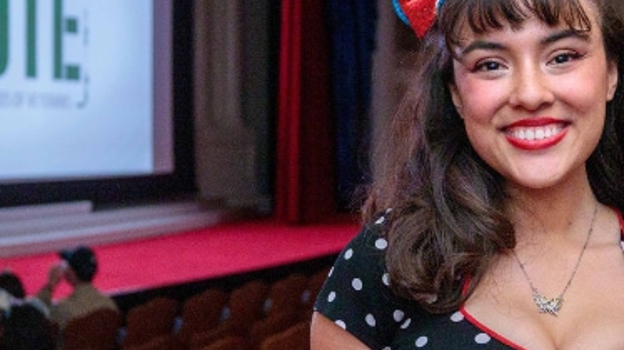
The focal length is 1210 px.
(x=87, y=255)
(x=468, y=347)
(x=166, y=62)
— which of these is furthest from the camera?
(x=166, y=62)

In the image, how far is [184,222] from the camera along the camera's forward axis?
34.5 feet

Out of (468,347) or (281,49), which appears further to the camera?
(281,49)

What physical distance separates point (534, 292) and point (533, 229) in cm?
8

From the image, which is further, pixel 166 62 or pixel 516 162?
pixel 166 62

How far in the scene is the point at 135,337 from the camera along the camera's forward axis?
17.6 feet

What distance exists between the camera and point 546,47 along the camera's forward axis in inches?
50.3

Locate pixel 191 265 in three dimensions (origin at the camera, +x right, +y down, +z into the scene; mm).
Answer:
(-812, 610, 8112)

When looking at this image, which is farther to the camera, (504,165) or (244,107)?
(244,107)

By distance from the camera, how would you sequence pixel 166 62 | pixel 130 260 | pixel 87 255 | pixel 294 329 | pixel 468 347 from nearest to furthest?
pixel 468 347 → pixel 294 329 → pixel 87 255 → pixel 130 260 → pixel 166 62

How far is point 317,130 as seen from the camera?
1146 centimetres

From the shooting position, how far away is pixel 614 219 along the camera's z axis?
1414 mm

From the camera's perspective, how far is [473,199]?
1335 millimetres

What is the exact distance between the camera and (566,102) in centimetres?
127

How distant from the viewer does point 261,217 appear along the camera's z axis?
38.9 feet

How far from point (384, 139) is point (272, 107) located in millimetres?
10612

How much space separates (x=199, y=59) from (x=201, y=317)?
18.6 ft

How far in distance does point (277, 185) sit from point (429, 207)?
10154 millimetres

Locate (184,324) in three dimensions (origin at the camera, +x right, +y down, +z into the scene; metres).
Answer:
(-0.62, 0.72, 5.82)

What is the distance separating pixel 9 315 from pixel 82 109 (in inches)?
211

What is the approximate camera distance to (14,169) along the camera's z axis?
28.2 feet

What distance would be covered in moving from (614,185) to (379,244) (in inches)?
12.5

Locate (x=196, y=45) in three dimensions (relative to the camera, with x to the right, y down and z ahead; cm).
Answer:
(-108, -120, 1122)
